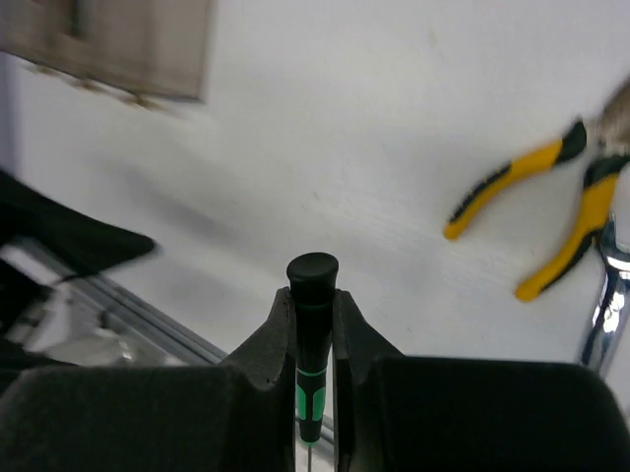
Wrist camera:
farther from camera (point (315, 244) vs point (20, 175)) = point (20, 175)
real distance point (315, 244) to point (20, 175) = 53 cm
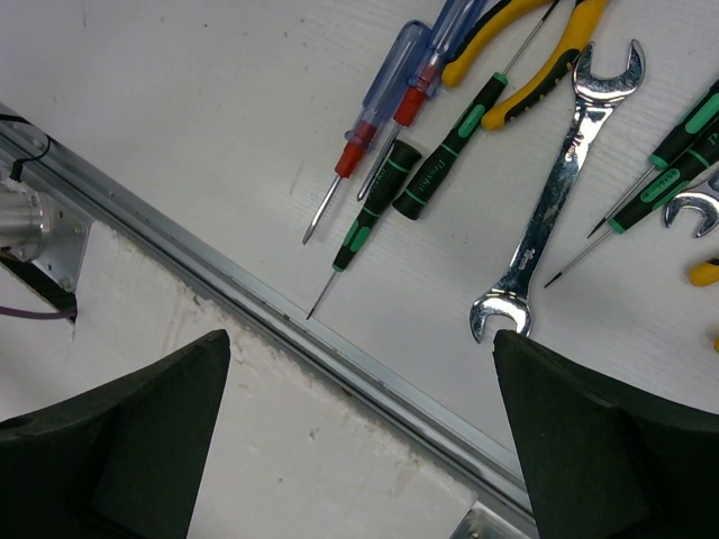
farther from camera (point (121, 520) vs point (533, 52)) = point (533, 52)
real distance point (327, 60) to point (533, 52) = 13 cm
